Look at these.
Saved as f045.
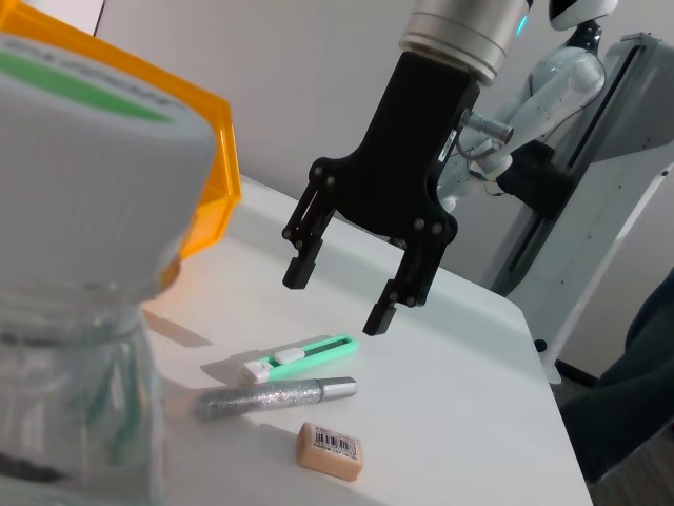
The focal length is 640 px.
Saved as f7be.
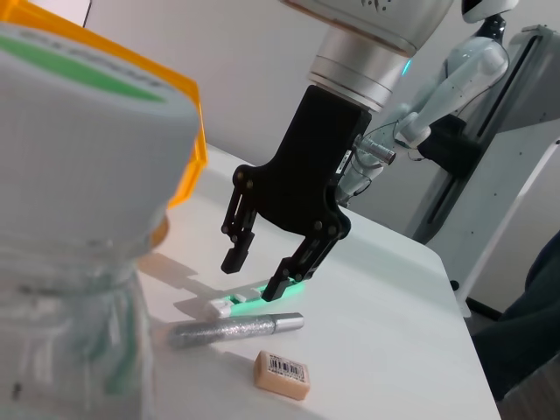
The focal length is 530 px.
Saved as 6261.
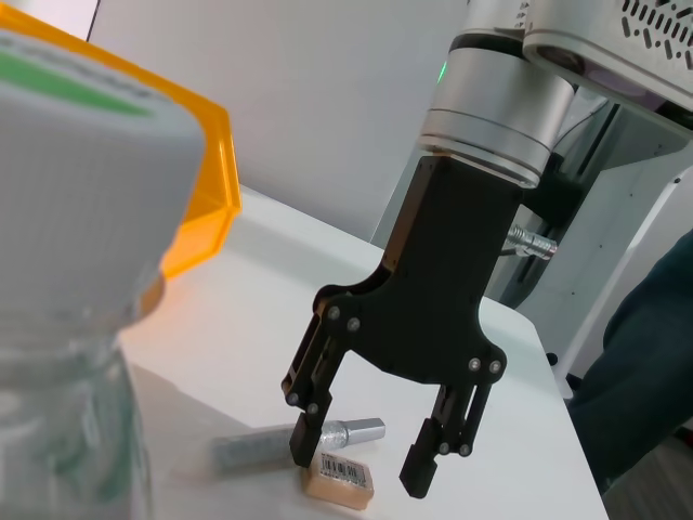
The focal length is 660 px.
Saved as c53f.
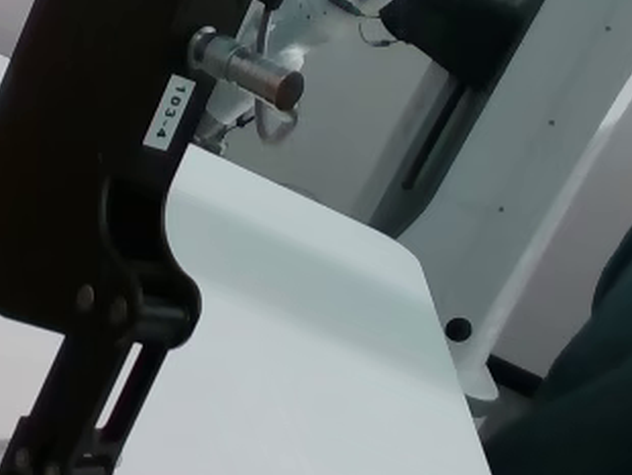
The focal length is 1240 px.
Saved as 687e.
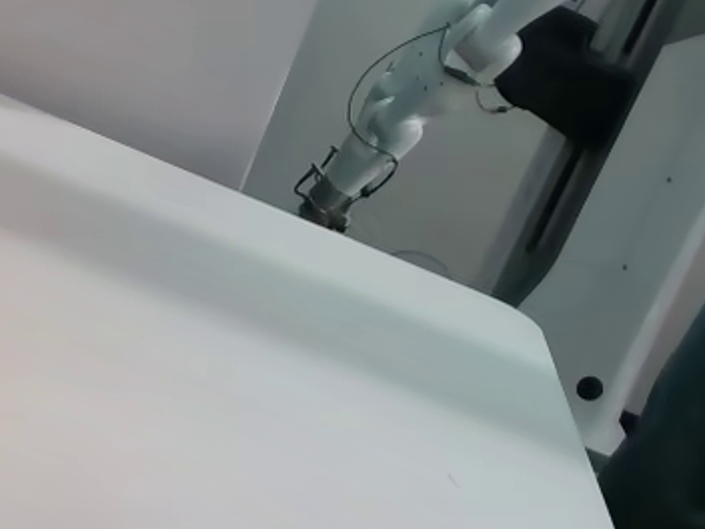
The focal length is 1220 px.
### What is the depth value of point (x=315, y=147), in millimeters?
about 2552mm

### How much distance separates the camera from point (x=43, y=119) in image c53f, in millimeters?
about 264mm

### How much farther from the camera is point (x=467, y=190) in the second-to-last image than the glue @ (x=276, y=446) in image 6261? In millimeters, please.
1678mm

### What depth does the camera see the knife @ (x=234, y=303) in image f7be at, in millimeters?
about 376mm

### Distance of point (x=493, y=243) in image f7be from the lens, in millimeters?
about 1946mm

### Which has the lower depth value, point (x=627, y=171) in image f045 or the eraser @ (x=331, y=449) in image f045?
the eraser @ (x=331, y=449) in image f045

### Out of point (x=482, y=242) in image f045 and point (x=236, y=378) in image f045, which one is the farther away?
point (x=482, y=242) in image f045

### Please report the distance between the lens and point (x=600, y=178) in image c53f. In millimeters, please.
about 2809mm

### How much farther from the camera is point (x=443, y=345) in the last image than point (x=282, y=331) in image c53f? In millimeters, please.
97mm

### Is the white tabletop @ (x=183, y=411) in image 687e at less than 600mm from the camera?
yes

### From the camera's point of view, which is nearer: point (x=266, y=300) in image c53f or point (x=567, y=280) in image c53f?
point (x=266, y=300) in image c53f

